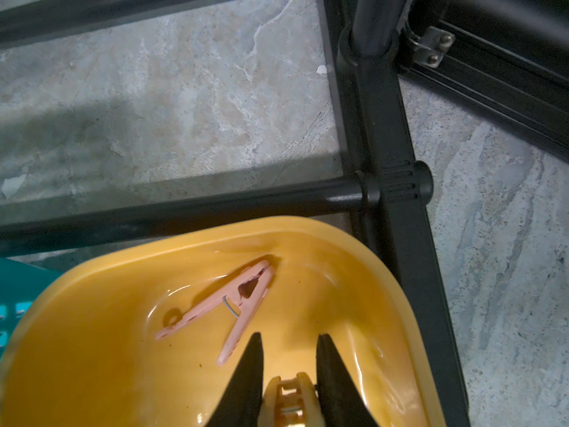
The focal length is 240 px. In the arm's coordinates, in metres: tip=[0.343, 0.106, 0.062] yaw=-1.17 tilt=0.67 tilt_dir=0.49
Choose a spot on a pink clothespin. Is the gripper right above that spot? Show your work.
Pink clothespin: pixel (198, 314)
Going straight down, the gripper lands at: (293, 321)
Error right in the picture ≈ -0.058 m
Error up in the picture ≈ 0.003 m
Picture right, in the arm's axes = (cos(yaw), sin(yaw)) = (cos(-1.17), sin(-1.17)) = (0.390, -0.921)
Picture up, in the arm's axes = (-sin(yaw), cos(yaw)) = (0.921, 0.390)
Move = error right · picture right + error up · picture up = -0.058 · (0.390, -0.921) + 0.003 · (0.921, 0.390) = (-0.020, 0.055) m
Goal = tip + move = (0.343, 0.106) + (-0.020, 0.055) = (0.323, 0.161) m
Distance to move = √((-0.020)² + 0.055²) = 0.059 m
Lined up (within 0.02 m)? 0.059 ≥ 0.02, so no
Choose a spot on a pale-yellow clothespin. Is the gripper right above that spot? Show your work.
Pale-yellow clothespin: pixel (288, 401)
Going straight down, the gripper lands at: (293, 321)
Error right in the picture ≈ 0.001 m
Error up in the picture ≈ -0.009 m
Picture right, in the arm's axes = (cos(yaw), sin(yaw)) = (cos(-1.17), sin(-1.17)) = (0.390, -0.921)
Picture up, in the arm's axes = (-sin(yaw), cos(yaw)) = (0.921, 0.390)
Move = error right · picture right + error up · picture up = 0.001 · (0.390, -0.921) + (-0.009) · (0.921, 0.390) = (-0.008, -0.004) m
Goal = tip + move = (0.343, 0.106) + (-0.008, -0.004) = (0.335, 0.102) m
Distance to move = √((-0.008)² + (-0.004)²) = 0.009 m
Lined up (within 0.02 m)? 0.009 < 0.02, so yes
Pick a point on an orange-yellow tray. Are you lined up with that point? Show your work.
Orange-yellow tray: pixel (88, 351)
Going straight down, the gripper lands at: (293, 321)
Error right in the picture ≈ -0.105 m
Error up in the picture ≈ -0.011 m
Picture right, in the arm's axes = (cos(yaw), sin(yaw)) = (cos(-1.17), sin(-1.17)) = (0.390, -0.921)
Picture up, in the arm's axes = (-sin(yaw), cos(yaw)) = (0.921, 0.390)
Move = error right · picture right + error up · picture up = -0.105 · (0.390, -0.921) + (-0.011) · (0.921, 0.390) = (-0.051, 0.092) m
Goal = tip + move = (0.343, 0.106) + (-0.051, 0.092) = (0.292, 0.198) m
Distance to move = √((-0.051)² + 0.092²) = 0.105 m
Lined up (within 0.02 m)? 0.105 ≥ 0.02, so no
